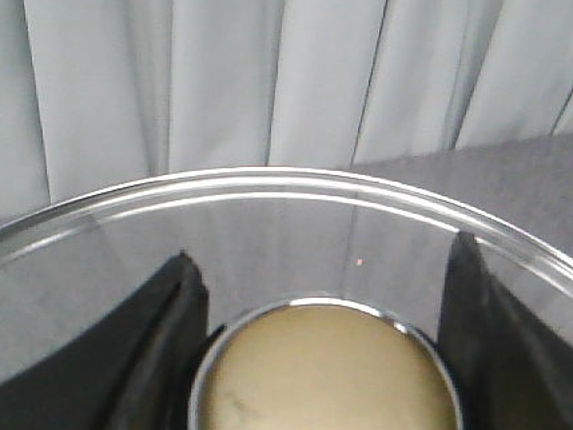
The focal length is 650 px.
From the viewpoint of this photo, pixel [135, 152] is 21.9 in away.
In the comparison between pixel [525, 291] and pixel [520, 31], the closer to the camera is pixel [525, 291].
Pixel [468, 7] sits 23.3 in from the camera.
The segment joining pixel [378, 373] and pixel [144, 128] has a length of 18.8 in.
